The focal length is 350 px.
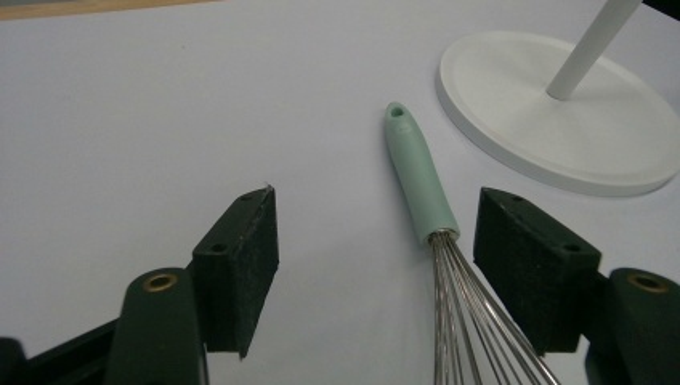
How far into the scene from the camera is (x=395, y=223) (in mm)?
210

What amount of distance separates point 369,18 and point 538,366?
34.8cm

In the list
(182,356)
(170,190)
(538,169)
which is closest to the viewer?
(182,356)

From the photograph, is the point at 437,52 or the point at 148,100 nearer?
the point at 148,100

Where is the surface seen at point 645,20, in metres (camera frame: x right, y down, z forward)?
(0.393, -0.222, 0.446)

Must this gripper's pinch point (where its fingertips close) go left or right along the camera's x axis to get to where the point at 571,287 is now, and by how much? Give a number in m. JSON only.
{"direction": "right", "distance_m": 0.037}

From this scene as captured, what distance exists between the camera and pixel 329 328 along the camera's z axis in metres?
0.168

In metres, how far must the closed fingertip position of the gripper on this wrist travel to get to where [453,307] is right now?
0.088

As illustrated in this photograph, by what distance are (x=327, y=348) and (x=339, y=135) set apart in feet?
0.480

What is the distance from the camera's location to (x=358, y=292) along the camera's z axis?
18.1 cm

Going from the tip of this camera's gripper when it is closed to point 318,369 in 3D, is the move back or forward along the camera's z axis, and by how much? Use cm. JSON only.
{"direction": "forward", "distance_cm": 4.3}

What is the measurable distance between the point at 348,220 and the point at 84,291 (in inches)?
5.49

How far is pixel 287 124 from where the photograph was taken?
0.841 feet

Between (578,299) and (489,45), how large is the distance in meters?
0.335

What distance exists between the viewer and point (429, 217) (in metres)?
0.186

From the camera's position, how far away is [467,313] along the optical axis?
169mm

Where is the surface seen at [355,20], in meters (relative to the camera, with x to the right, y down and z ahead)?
(0.016, -0.183, 0.368)

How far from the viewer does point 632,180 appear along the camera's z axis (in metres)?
0.247

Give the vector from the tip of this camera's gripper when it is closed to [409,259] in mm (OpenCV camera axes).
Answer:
(30, 30, 83)

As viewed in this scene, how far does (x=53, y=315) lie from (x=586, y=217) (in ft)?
1.010

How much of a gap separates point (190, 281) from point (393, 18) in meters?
0.385

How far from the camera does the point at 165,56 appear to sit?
0.964 feet

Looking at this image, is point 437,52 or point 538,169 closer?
point 538,169

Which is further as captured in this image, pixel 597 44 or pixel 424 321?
pixel 597 44

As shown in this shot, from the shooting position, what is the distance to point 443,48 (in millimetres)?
348

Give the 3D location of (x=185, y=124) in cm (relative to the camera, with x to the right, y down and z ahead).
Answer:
(-11.0, -4.8, 24.6)

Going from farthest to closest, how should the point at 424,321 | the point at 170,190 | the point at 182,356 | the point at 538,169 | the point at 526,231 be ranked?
the point at 538,169 → the point at 170,190 → the point at 424,321 → the point at 526,231 → the point at 182,356
